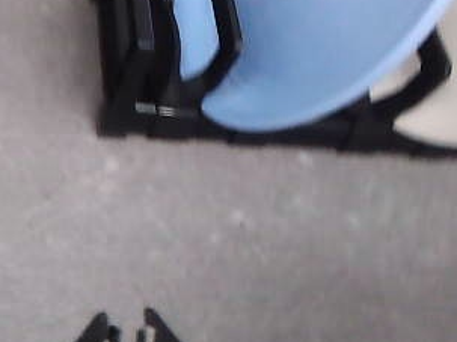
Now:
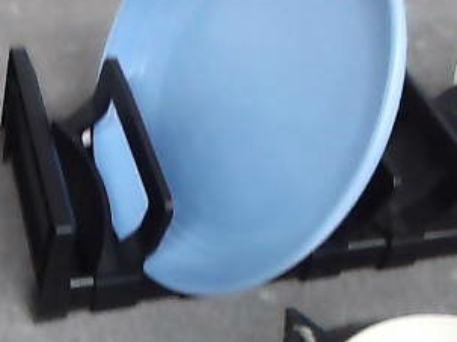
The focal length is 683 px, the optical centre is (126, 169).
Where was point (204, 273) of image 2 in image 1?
[256, 114]
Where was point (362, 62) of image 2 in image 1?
out of view
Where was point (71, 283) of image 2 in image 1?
[136, 107]
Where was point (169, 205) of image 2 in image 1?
[238, 45]
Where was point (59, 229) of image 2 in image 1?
[141, 44]
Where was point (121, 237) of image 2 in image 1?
[185, 79]
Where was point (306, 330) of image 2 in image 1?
on the gripper
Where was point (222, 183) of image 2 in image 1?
[287, 42]
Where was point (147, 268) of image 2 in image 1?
[204, 106]
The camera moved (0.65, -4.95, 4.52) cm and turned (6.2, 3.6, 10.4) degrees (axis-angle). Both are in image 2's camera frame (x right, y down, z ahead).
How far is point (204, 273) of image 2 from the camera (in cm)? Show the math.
Match in image 1: (256, 114)
Lens distortion: small
Corrected for the turn = (256, 114) rotated by (-6.2, -3.6, -10.4) degrees = (206, 169)
Disparity in y = 169 - 273 = -104 px
Pixels from centre = 169 - 169 = 0 px
Depth = (focal length × move down - pixels from centre × move ahead) / disparity = (683 × (-4.95) - 0 × 4.52) / (-104) = (-3380.85 - 0) / (-104) = -3380.85 / (-104) = 32.5 cm
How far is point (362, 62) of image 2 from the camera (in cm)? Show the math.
Match in image 1: out of view, so can't triangulate
Depth by eye ≈ 27.8 cm
